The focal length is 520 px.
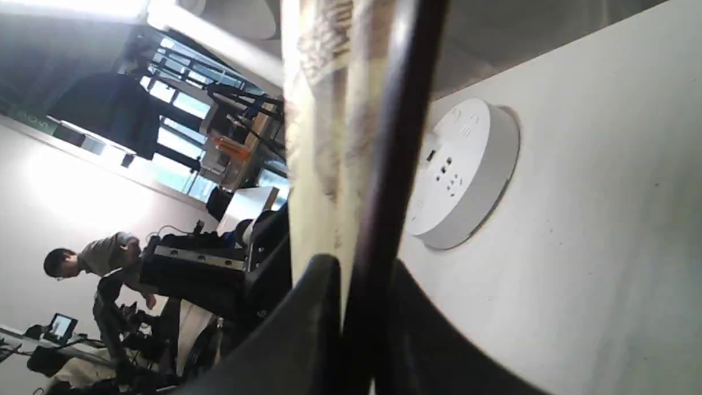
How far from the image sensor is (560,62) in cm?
41.2

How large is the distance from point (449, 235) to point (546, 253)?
0.110 meters

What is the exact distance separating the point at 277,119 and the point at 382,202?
9.776ft

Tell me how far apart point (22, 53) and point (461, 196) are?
4784 millimetres

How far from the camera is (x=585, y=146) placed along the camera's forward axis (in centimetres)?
34.6

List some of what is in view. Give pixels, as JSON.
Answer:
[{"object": "dark-haired person", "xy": [94, 260]}, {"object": "small lit screen", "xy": [60, 324]}]

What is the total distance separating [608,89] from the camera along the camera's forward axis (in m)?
0.347

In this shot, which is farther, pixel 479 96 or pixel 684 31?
pixel 479 96

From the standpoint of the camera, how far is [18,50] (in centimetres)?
415.3

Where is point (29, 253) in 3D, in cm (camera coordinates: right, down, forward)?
(-212.1, 36.5, 349.6)

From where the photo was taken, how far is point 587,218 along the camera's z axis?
31.9 cm

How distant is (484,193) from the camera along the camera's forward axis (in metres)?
0.419

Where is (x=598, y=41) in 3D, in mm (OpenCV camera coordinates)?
(182, -115, 377)

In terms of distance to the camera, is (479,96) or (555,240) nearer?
(555,240)

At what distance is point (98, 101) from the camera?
3743 mm

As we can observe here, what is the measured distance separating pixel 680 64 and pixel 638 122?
0.039 meters

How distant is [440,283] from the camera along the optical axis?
45.5cm
